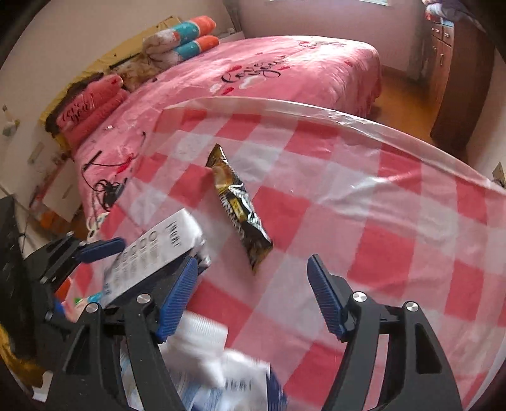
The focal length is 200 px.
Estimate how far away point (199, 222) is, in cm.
20.3
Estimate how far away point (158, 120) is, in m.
0.34
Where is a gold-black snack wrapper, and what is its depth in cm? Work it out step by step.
Location: (240, 208)
Edge pixels: (226, 212), (250, 200)
Size in pixels = √((250 − 226)² + (212 − 200)²) = 27 px
Real size ≈ 2.6 cm
Depth = focal length × real size ÷ size in pixels = 200 × 2.6 ÷ 27 = 19.3 cm
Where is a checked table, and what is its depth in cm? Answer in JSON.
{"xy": [395, 227], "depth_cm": 14.5}
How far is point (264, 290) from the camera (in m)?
0.15
